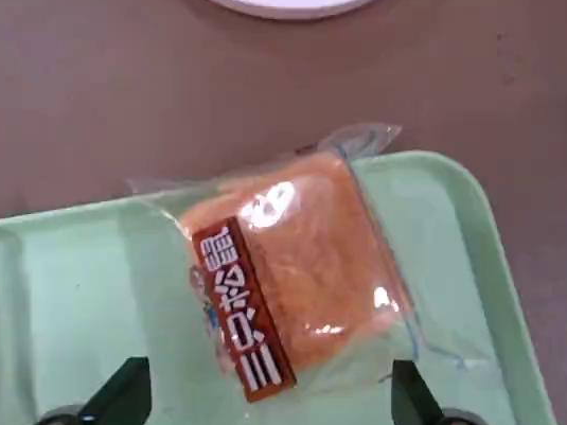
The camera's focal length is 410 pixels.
Of the point at 293,236 and the point at 308,54, the one farther from the camera is the point at 308,54.
The distance between the camera and the point at 412,295 comes out to 0.20 m.
The z-distance from the camera to the point at 541,335 is 0.19 m.
